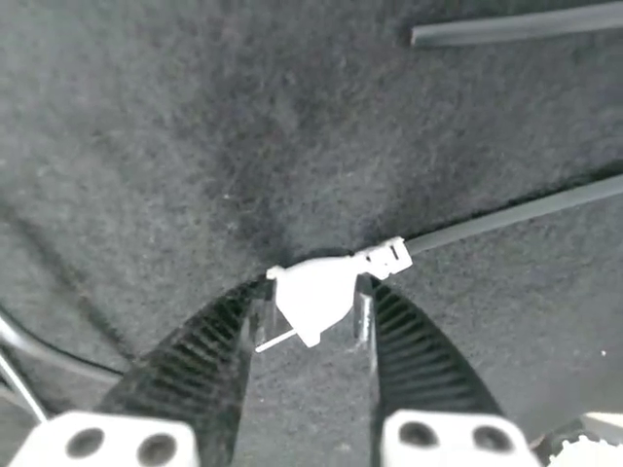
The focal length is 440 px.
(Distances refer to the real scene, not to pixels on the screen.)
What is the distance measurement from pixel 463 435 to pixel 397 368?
0.020m

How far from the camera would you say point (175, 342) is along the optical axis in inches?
3.93

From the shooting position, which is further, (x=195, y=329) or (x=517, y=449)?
(x=195, y=329)

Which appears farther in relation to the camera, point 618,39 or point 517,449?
point 618,39

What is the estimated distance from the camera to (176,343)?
0.099 m

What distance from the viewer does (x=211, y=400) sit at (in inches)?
3.41

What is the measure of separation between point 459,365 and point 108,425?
6.9 centimetres

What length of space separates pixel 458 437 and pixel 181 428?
48 millimetres

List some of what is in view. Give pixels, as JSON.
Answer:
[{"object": "small white two-prong plug", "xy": [313, 295]}]

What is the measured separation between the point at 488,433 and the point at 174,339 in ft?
0.219

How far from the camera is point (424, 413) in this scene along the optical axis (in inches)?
3.15

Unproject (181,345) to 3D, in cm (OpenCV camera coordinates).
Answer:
(-2.8, 2.7, 9.9)

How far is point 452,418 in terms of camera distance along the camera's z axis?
0.078 m

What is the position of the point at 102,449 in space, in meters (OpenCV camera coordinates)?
(-0.033, 0.037, 0.073)

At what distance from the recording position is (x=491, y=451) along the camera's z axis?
7.4 centimetres

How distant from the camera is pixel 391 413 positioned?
83 millimetres

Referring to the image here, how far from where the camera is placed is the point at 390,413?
83mm
